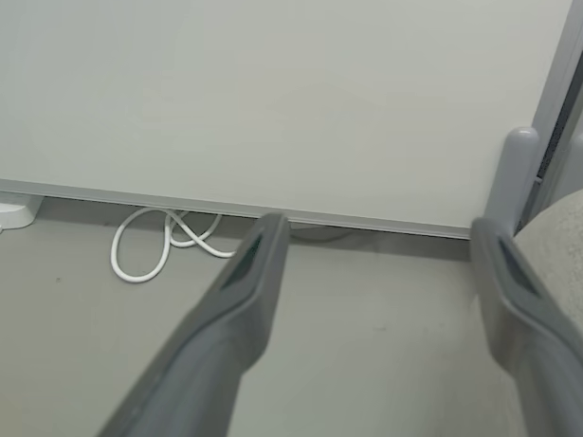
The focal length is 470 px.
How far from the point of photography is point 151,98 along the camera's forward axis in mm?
591

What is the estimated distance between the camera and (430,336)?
584mm

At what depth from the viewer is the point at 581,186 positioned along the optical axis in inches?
21.45

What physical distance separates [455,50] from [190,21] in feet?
0.956

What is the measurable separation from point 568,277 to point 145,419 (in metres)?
0.224

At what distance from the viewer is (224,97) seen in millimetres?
573

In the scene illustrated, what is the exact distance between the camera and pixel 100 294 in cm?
65.2

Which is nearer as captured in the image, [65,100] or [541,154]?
[541,154]

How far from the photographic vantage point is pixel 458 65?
0.494 metres

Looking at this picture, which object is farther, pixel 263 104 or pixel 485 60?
pixel 263 104

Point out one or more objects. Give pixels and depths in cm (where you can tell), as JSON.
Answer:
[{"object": "white cable", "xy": [157, 243]}, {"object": "pale wall panel", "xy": [207, 11], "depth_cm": 51.5}]

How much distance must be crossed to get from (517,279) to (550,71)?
1.626ft

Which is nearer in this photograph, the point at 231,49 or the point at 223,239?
the point at 231,49

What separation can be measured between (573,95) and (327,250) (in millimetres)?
403

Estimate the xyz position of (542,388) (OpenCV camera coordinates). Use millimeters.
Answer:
(37, 26, 64)

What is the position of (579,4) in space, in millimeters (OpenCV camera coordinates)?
(297, -226, 429)

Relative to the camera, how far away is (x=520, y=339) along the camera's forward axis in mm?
73

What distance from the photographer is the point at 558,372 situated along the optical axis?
63mm
